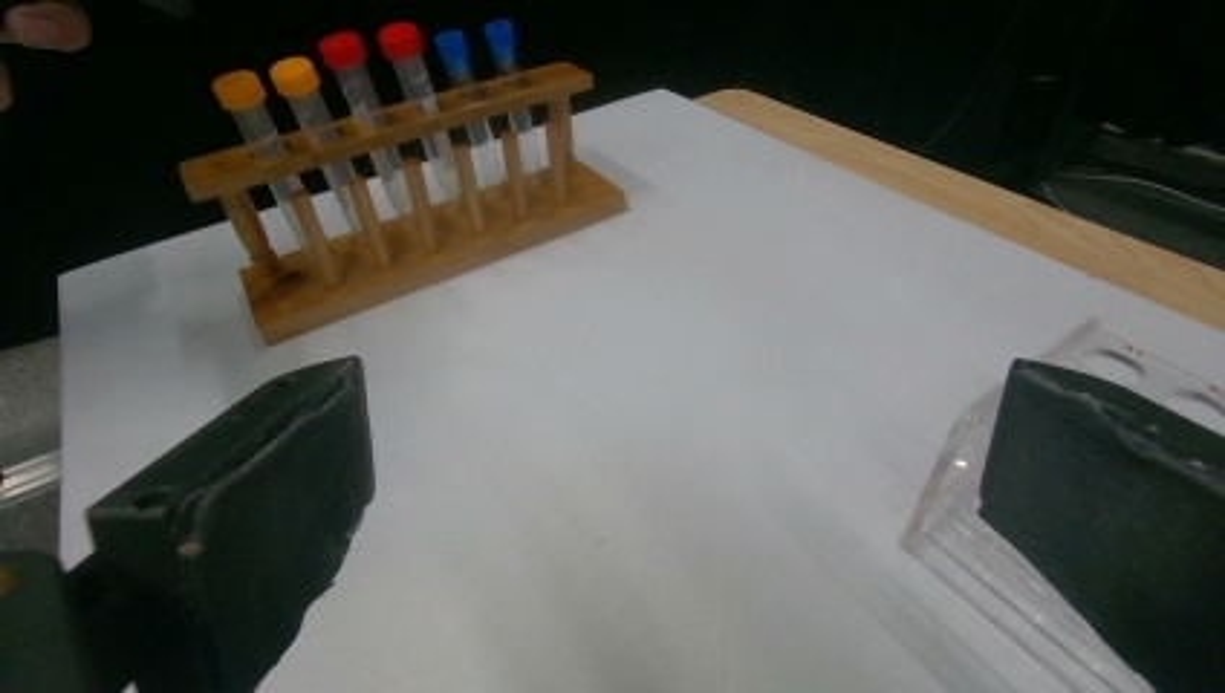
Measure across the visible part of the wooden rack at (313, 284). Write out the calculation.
Real size ≈ 20.2 cm
Edges: (248, 246), (572, 149)
Size in pixels = sqrt((572 - 248)^2 + (246 - 149)^2) = 338 px
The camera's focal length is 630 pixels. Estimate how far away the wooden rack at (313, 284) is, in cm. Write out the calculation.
Depth = focal length * real size / size in pixels = 630 * 20.2 / 338 = 37.7 cm
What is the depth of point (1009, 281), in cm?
35.3
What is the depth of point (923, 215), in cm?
41.1
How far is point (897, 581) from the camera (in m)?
0.226
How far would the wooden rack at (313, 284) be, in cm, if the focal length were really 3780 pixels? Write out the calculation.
Depth = focal length * real size / size in pixels = 3780 * 20.2 / 338 = 225.9 cm
